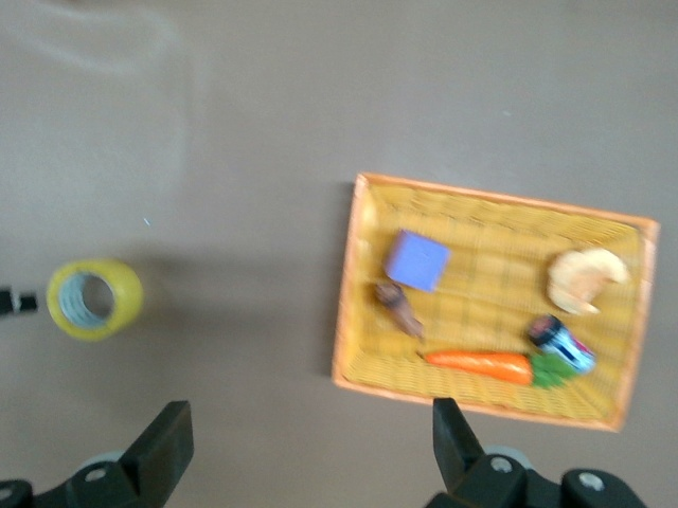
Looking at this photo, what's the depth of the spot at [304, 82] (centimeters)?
Roughly 58.0 centimeters from the viewpoint.
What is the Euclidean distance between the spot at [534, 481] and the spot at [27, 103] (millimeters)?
They're about 757 millimeters apart.
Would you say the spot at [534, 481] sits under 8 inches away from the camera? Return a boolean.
True
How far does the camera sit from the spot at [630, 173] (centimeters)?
The depth is 57.8 centimeters.
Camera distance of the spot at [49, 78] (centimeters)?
Its depth is about 58.8 centimeters.
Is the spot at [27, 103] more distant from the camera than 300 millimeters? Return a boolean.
True
